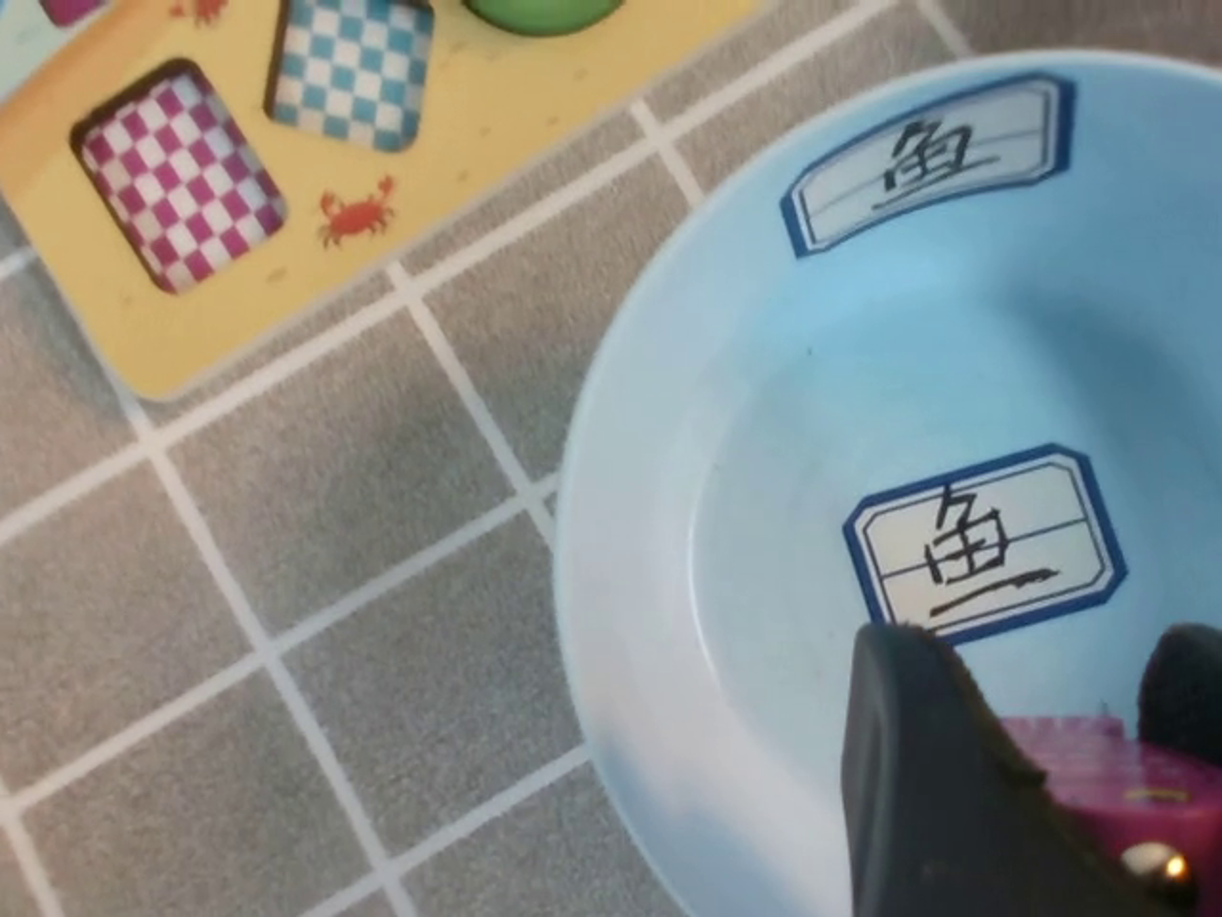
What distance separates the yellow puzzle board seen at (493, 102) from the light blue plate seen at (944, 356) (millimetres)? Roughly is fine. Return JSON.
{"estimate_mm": 82}
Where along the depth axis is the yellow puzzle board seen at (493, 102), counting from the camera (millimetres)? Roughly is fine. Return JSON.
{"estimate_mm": 187}
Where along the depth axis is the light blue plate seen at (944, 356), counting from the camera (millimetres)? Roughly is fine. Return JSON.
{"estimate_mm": 178}
